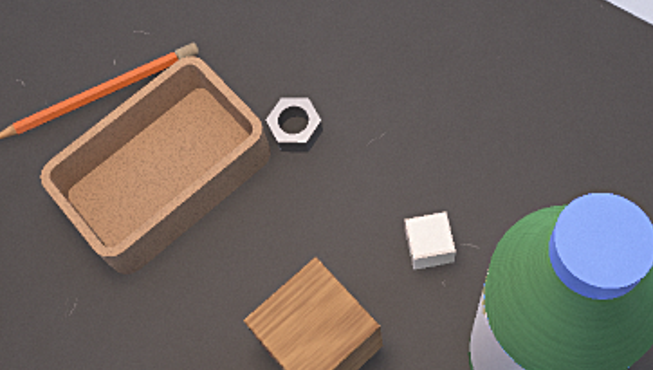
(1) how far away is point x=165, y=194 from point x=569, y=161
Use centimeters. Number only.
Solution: 21.3
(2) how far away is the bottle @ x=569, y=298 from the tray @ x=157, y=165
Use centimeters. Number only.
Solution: 26.6
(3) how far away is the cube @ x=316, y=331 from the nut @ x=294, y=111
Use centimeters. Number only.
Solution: 13.3
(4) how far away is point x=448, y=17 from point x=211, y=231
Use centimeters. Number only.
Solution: 18.0
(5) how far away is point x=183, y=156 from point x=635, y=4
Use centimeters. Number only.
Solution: 103.5
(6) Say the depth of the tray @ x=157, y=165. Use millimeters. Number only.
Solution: 497
